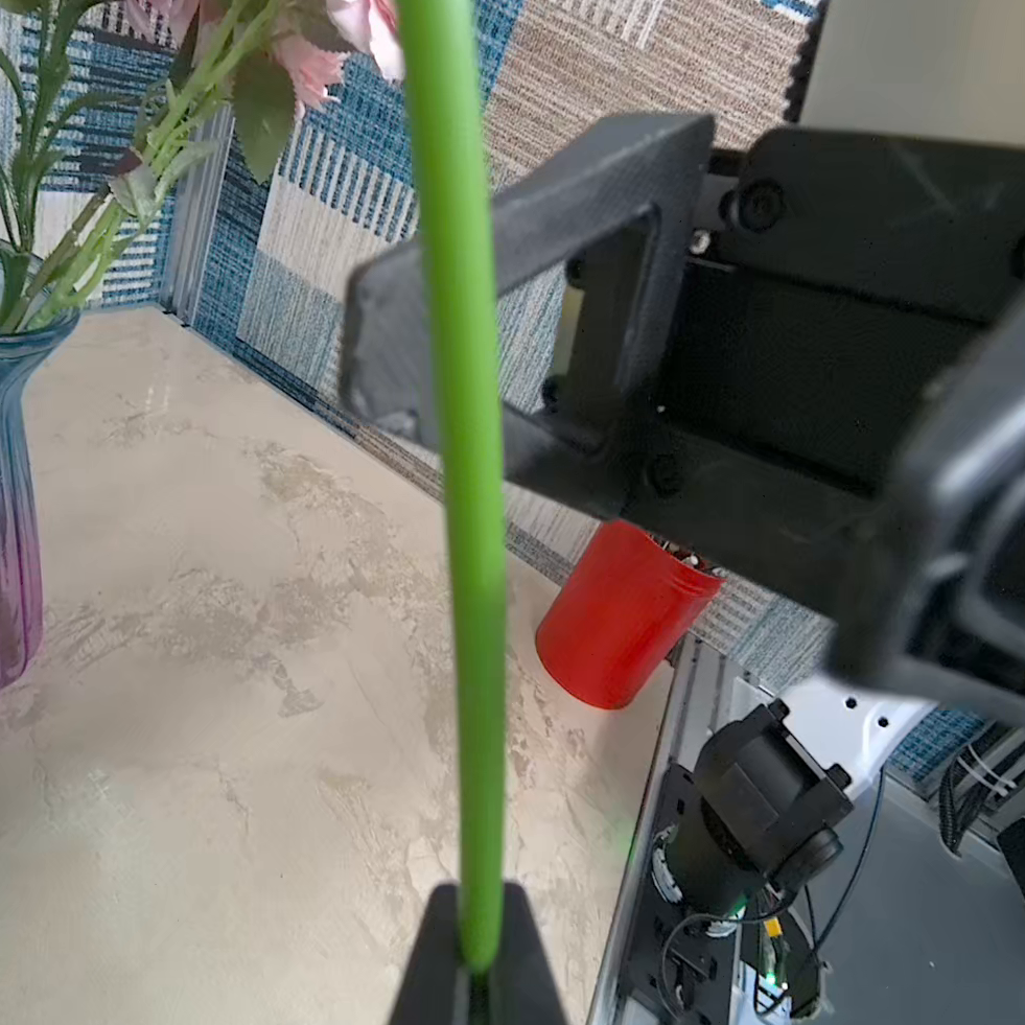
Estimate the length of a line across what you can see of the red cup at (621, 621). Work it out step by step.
Physical span: about 10.2 cm
Edge pixels: (565, 585), (669, 651)
Span in the image = sqrt((669 - 565)^2 + (651 - 585)^2) = 123 px
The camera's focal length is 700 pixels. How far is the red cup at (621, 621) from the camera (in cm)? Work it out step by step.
Distance = focal length * physical span / span in the image = 700 * 10.2 / 123 = 58.0 cm
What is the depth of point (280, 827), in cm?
41.7
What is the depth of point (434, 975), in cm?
7.4
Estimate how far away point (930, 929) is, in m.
0.583
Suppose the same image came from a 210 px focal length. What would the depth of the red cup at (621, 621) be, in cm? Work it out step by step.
Distance = focal length * physical span / span in the image = 210 * 10.2 / 123 = 17.4 cm
